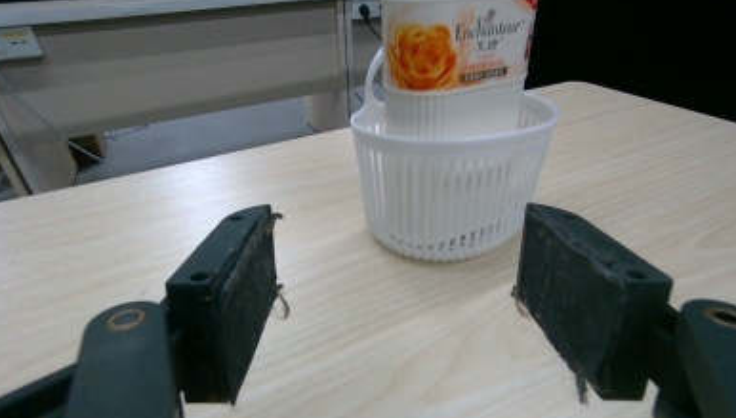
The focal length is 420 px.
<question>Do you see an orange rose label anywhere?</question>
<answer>yep</answer>
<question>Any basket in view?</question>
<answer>yep</answer>
